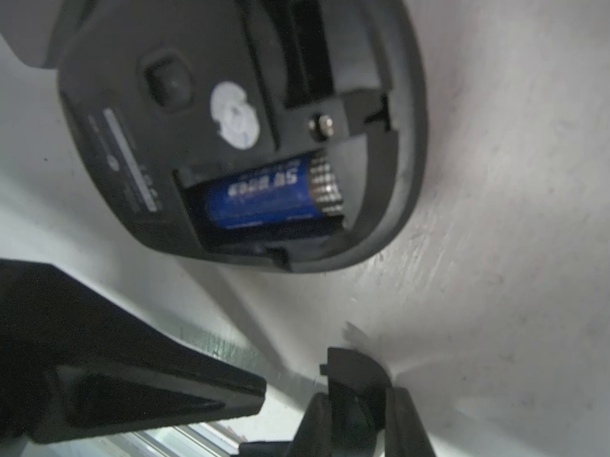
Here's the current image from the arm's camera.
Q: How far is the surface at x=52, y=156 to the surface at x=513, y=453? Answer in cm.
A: 19.7 cm
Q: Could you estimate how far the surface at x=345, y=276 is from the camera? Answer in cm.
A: 9.2 cm
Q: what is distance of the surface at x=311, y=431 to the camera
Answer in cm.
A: 7.0 cm
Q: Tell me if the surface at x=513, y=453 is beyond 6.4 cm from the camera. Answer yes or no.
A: yes
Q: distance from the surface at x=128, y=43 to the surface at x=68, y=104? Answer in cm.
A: 2.9 cm
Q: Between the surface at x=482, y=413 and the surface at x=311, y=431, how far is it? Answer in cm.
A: 5.7 cm
